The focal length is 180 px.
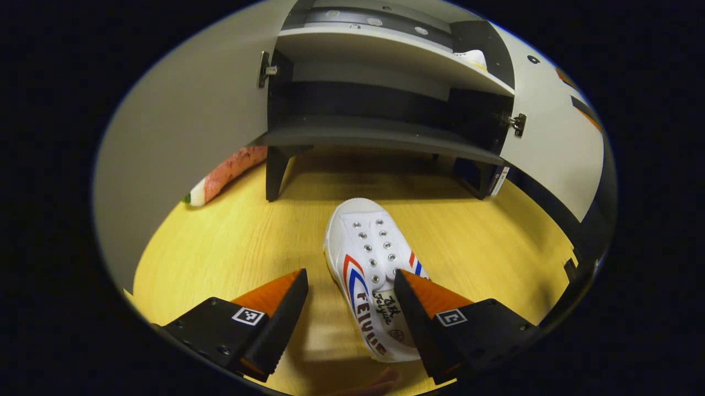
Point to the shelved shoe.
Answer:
[471, 56]

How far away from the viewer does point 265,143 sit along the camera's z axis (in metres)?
0.20

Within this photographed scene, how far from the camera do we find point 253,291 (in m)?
0.10

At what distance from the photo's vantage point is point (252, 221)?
241 millimetres

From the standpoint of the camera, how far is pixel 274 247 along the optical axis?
0.688ft

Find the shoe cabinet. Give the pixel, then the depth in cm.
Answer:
(374, 137), 21.9 cm

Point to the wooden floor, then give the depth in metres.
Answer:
(232, 247), 0.196 metres

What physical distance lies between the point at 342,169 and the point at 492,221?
14.32 inches

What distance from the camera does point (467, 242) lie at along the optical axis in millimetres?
236

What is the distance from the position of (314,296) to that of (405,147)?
0.24 metres

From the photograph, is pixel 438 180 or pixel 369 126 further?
pixel 438 180

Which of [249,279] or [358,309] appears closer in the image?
[358,309]

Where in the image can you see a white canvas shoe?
[370, 259]

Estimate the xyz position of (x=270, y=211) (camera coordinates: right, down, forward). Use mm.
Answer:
(-132, 22, 264)

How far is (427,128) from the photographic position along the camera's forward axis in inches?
14.29

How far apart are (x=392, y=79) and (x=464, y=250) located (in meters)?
0.47

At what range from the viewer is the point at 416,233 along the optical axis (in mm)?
251

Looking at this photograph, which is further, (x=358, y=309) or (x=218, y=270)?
(x=218, y=270)

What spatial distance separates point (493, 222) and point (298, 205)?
0.39 metres

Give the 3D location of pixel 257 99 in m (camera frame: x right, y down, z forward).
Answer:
(-0.106, -0.128, 0.146)

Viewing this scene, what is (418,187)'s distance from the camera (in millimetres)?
359
